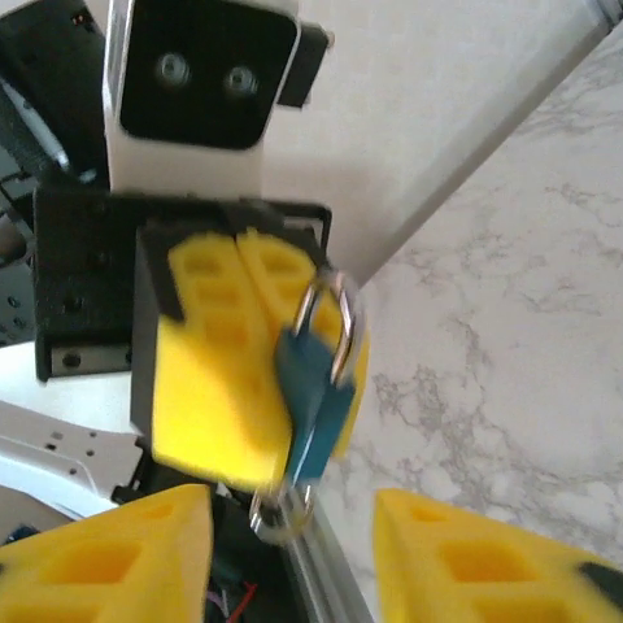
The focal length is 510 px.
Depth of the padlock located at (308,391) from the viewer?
Around 9.7 centimetres.
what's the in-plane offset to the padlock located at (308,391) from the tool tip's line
Right by 0.3 centimetres, up by 1.8 centimetres.
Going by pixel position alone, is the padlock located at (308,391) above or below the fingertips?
Above.
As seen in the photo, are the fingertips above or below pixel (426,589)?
Above.
